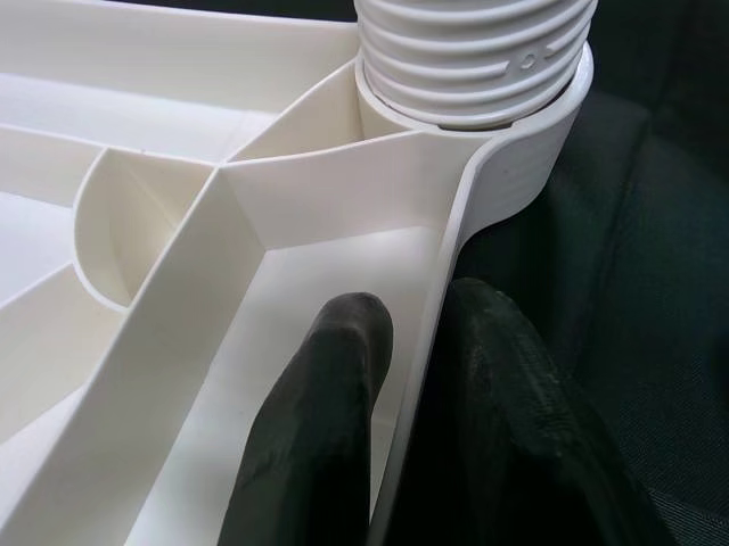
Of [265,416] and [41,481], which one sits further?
[41,481]

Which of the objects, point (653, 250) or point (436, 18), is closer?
point (436, 18)

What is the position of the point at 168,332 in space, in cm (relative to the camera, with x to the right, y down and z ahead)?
(-4.8, 1.5, 11.4)

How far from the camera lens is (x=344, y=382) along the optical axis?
0.209 feet

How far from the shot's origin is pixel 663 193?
135 millimetres

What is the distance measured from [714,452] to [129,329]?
0.13 meters

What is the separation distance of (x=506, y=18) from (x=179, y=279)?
0.09m

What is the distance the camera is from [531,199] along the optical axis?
0.13 m

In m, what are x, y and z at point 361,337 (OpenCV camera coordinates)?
(0.000, 0.011, 0.075)

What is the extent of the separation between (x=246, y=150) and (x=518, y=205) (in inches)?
3.06

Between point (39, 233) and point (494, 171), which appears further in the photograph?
point (39, 233)

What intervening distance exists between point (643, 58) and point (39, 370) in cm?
21.7

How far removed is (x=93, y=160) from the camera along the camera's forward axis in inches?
5.56

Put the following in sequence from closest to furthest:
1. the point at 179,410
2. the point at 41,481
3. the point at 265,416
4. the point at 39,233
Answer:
the point at 265,416, the point at 41,481, the point at 179,410, the point at 39,233

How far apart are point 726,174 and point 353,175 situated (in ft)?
0.37

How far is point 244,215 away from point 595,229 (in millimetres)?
102

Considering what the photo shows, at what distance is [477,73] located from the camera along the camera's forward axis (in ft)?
0.30

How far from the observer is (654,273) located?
0.12 meters

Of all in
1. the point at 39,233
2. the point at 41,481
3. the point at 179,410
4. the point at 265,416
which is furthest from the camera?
the point at 39,233

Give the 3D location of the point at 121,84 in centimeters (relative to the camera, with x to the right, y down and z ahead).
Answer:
(-10.4, -8.0, 19.7)

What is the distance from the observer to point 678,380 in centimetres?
10.9

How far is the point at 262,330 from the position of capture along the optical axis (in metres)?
0.14

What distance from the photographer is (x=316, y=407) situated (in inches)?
2.36
